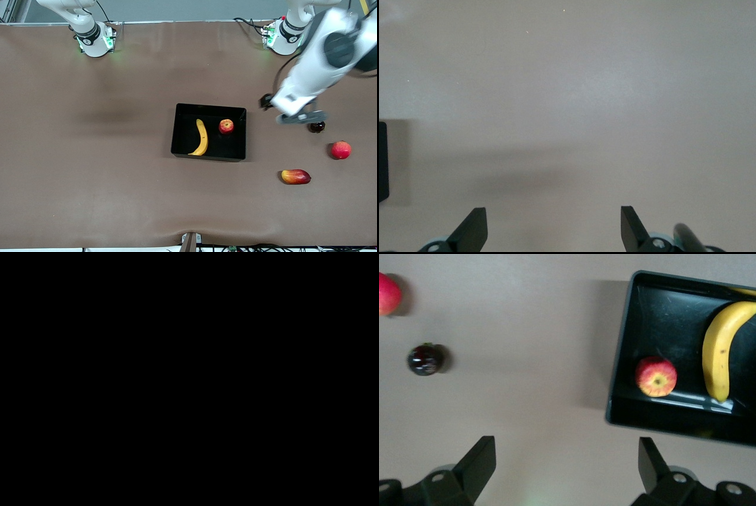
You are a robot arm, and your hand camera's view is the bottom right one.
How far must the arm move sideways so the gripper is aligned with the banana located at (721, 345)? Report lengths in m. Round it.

right 0.25 metres

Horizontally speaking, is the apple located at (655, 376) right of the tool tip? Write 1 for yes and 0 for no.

1

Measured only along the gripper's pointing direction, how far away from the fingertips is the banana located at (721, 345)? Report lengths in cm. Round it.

approx. 25 centimetres

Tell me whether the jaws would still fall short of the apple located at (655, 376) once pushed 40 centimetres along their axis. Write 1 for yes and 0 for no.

0

